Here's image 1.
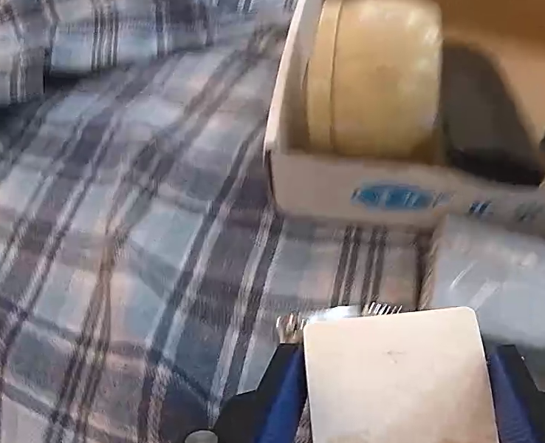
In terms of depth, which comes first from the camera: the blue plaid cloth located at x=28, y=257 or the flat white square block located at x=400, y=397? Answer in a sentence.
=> That would be the flat white square block.
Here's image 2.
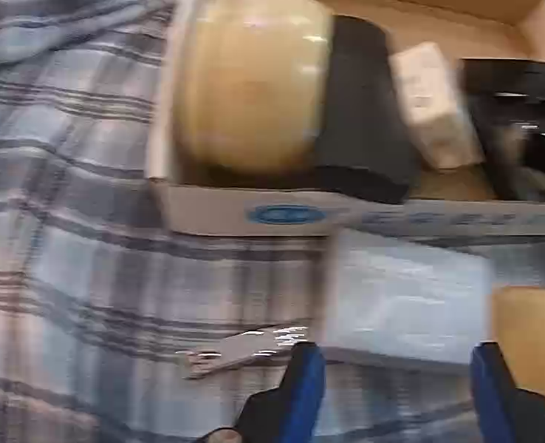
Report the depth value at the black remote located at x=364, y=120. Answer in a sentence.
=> I'd say 16.4 centimeters.
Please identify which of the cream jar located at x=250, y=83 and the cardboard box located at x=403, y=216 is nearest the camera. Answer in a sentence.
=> Pretty sure it's the cream jar.
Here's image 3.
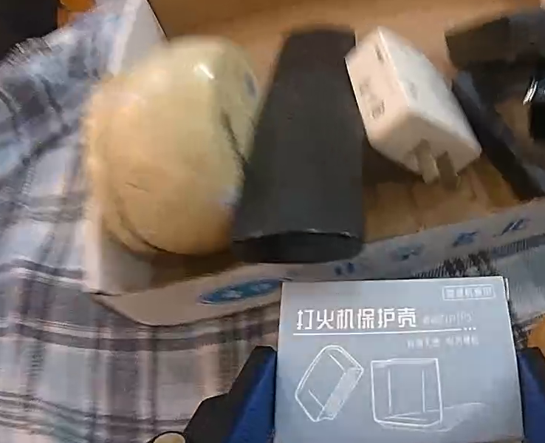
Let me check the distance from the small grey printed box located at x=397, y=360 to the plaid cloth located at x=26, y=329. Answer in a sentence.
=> It's about 16.5 centimeters.
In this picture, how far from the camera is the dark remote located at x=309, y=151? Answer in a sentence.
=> Its depth is about 14.0 centimeters.
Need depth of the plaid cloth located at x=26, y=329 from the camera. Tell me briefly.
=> About 18.3 centimeters from the camera.
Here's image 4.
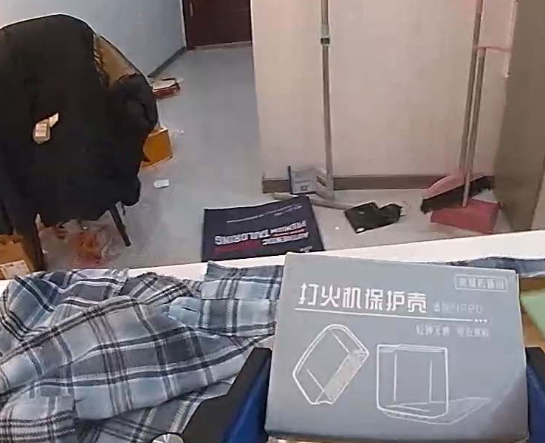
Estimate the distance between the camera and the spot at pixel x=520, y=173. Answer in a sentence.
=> I'd estimate 137.3 centimeters.
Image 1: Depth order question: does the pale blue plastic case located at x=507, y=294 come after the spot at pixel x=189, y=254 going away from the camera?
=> no
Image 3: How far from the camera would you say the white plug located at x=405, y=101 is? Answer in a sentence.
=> It's 14.1 centimeters away.
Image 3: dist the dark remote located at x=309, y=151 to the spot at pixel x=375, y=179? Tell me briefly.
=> Close to 4.6 centimeters.
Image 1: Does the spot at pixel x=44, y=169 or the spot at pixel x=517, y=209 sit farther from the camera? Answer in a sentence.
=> It would be the spot at pixel x=44, y=169.
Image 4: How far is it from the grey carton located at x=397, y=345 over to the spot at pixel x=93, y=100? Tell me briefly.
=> Around 136.5 centimeters.
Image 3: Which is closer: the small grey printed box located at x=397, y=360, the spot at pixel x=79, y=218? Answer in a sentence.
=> The small grey printed box located at x=397, y=360 is closest.
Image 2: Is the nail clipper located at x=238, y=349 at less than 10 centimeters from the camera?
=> no
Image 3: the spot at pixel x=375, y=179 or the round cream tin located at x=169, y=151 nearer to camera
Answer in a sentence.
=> The closer one is the round cream tin located at x=169, y=151.
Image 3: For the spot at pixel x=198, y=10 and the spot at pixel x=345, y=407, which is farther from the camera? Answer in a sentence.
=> The spot at pixel x=198, y=10 sits farther back.
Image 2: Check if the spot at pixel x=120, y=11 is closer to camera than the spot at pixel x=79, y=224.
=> no
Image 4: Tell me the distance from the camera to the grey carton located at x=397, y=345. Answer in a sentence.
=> The grey carton located at x=397, y=345 sits about 10.2 centimeters away.
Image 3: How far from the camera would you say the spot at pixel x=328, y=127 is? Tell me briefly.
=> Approximately 14.8 centimeters.
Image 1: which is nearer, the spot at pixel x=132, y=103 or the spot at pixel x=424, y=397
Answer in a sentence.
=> The spot at pixel x=424, y=397 is closer to the camera.
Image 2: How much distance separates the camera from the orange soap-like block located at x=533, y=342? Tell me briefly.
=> 14.8 centimeters, roughly.
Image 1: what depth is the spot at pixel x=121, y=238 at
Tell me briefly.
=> About 17.9 centimeters.
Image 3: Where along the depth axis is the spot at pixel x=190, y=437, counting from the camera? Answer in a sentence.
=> The depth is 8.3 centimeters.
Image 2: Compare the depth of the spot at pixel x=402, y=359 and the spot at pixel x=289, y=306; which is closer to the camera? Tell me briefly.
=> The spot at pixel x=402, y=359, it seems.
